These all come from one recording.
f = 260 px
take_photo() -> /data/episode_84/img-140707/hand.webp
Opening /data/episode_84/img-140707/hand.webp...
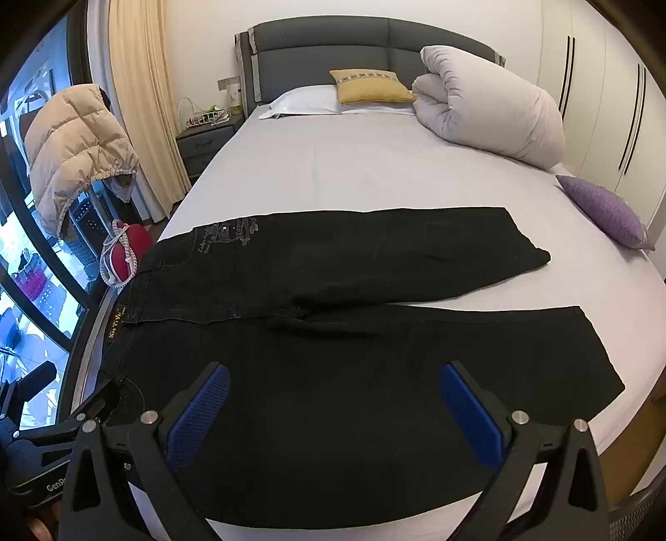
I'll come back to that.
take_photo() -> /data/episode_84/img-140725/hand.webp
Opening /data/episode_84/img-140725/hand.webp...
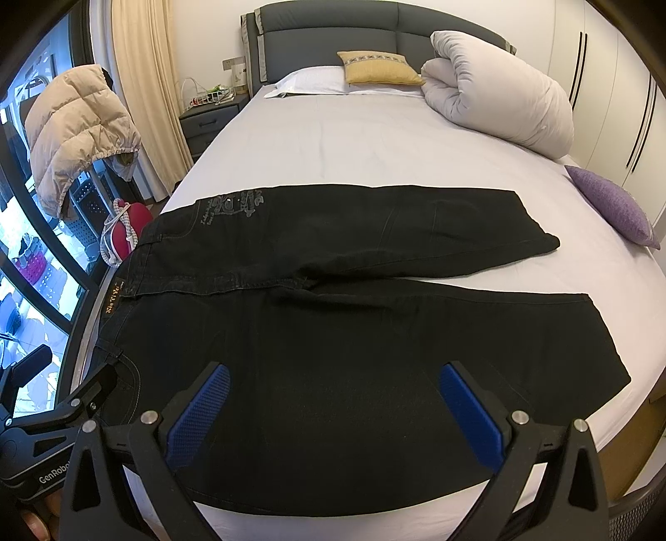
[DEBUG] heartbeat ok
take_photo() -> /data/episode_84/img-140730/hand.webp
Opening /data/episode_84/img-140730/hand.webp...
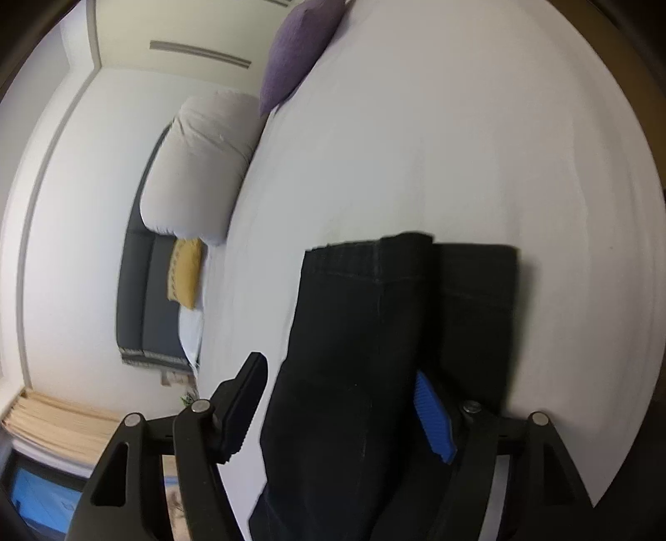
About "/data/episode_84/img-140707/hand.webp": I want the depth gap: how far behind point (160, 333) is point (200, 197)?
~32.9 cm

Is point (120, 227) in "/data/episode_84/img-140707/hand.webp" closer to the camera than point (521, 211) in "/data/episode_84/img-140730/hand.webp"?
no

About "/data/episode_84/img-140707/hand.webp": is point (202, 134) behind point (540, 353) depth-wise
yes

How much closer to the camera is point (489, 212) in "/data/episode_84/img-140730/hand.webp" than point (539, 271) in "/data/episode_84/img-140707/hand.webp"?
29.2 cm

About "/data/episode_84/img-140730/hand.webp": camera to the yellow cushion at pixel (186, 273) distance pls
~141.4 cm

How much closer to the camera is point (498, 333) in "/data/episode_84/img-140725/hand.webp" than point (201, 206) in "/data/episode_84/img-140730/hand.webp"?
60.3 cm

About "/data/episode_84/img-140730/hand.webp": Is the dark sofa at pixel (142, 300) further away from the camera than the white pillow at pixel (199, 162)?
yes

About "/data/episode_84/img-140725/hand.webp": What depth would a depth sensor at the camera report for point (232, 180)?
~51.4 cm

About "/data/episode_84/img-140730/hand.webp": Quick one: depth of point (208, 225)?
~90.7 cm

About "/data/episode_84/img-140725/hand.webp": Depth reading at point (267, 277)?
~28.2 cm

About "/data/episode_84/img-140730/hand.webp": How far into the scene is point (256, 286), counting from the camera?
~41.6 cm

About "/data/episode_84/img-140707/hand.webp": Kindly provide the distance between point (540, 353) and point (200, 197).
~79.5 cm

